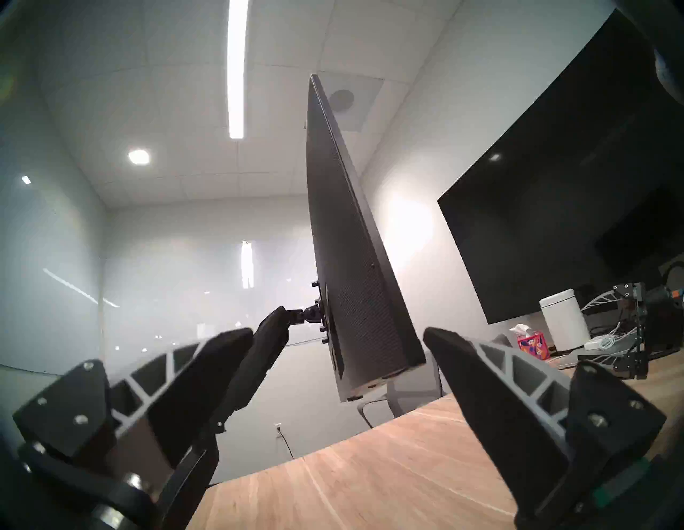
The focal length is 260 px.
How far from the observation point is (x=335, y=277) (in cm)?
27.2

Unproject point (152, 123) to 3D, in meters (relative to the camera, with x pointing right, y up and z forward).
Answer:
(-1.518, 1.139, 1.838)

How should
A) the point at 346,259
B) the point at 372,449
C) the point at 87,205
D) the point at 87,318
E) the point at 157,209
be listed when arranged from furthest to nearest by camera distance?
1. the point at 157,209
2. the point at 87,205
3. the point at 87,318
4. the point at 372,449
5. the point at 346,259

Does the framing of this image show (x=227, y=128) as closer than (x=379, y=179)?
Yes

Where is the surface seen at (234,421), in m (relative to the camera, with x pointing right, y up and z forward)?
(-0.972, -1.456, 2.216)

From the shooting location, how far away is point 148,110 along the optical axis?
172.5cm

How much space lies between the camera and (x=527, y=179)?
1233 mm

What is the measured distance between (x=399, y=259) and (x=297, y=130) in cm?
161.9

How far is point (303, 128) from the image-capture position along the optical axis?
2.366 metres

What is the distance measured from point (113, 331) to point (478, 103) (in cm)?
357.0

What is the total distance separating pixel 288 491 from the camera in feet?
1.813

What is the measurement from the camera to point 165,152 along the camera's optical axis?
2155mm

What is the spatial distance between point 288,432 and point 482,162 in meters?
2.714

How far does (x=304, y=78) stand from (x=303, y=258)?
179.0 centimetres

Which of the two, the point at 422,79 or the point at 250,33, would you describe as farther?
the point at 422,79

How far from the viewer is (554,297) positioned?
41.01 inches

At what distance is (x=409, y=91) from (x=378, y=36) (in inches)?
25.24

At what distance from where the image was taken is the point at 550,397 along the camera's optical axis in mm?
61

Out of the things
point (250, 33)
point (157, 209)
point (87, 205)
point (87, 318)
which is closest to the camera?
point (250, 33)

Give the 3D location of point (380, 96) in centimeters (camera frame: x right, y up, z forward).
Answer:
(36.1, 149.5, 220.5)

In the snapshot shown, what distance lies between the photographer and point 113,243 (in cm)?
244.8

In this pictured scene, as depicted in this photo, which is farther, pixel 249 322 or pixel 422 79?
pixel 249 322

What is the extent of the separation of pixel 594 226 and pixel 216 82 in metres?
2.458
